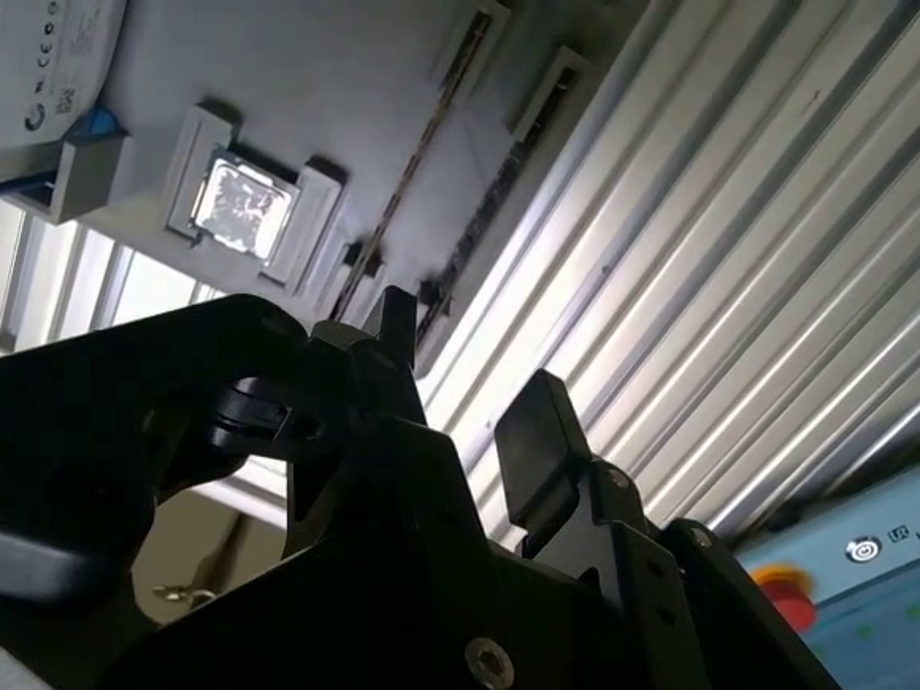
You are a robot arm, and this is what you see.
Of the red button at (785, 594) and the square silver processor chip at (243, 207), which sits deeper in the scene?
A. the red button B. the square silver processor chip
A
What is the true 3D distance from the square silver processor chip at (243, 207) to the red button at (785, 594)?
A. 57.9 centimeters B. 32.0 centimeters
B
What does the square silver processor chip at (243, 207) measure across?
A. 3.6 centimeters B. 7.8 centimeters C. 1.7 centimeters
A
